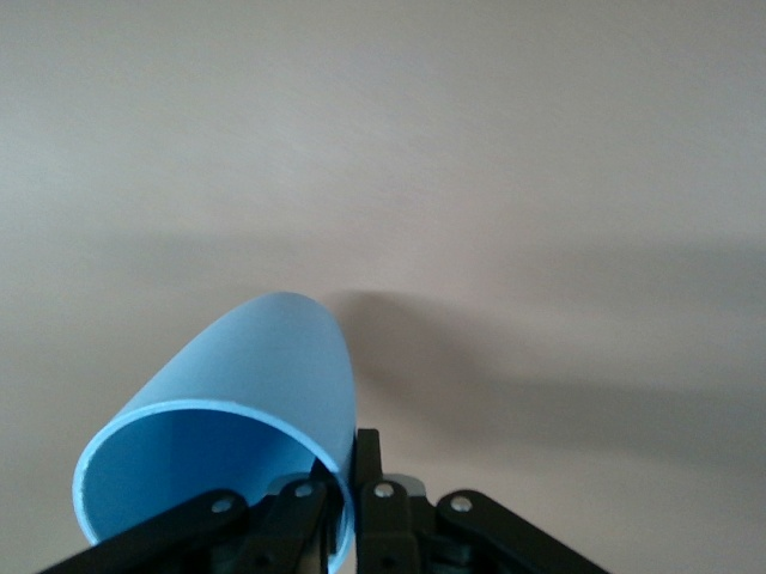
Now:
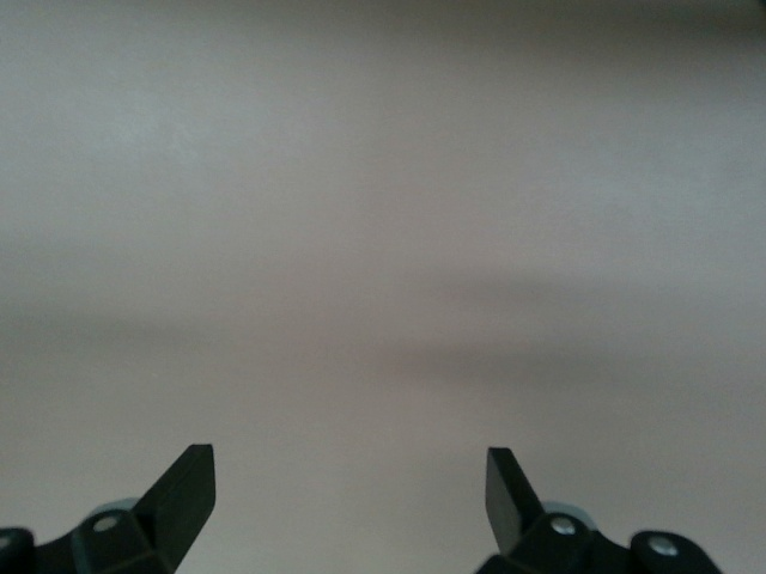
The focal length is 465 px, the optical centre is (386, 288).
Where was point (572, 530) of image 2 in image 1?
on the gripper
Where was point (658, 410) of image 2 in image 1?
out of view
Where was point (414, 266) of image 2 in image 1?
[610, 370]
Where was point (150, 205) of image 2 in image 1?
[132, 265]
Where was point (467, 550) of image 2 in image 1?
out of view
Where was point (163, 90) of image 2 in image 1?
[132, 70]
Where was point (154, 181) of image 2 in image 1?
[135, 226]
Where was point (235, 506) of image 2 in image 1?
out of view
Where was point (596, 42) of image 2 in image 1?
out of view
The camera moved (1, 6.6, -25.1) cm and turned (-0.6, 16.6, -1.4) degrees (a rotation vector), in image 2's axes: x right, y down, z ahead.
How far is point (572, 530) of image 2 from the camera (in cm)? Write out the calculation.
Same point in image 1: it moves with the camera, so can't triangulate
Estimated depth ≈ 10.1 cm
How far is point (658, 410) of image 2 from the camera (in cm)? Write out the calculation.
Same point in image 1: out of view, so can't triangulate
Estimated depth ≈ 55.1 cm
